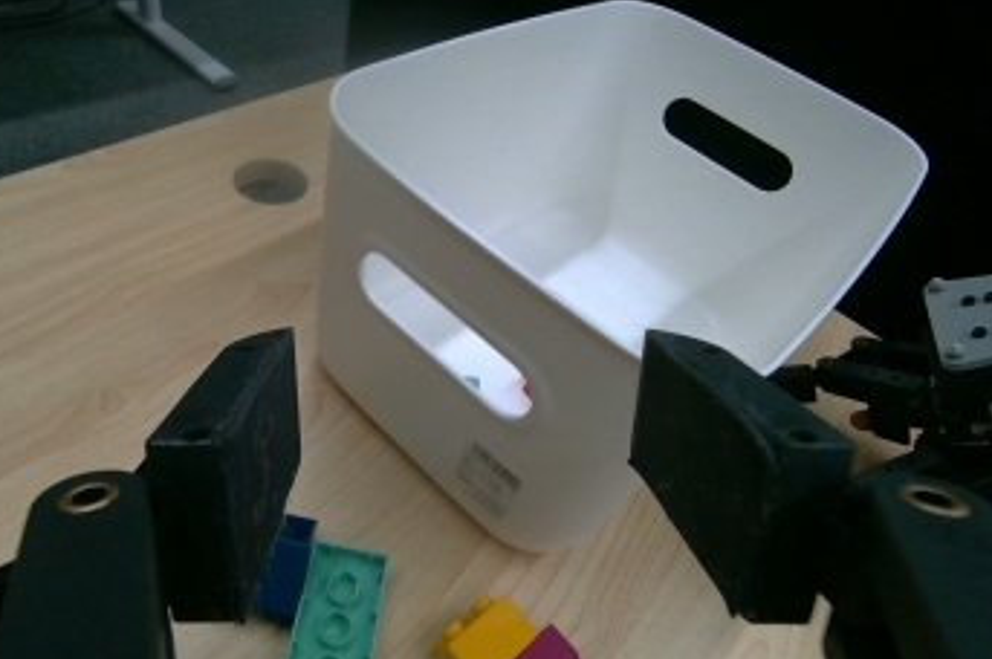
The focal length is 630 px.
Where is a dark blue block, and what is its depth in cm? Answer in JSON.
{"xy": [287, 567], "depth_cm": 23.7}
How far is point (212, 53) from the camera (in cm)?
175.3
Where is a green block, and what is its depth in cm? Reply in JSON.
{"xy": [336, 617], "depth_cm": 24.5}
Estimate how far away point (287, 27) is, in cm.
193.3
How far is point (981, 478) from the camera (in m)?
0.26
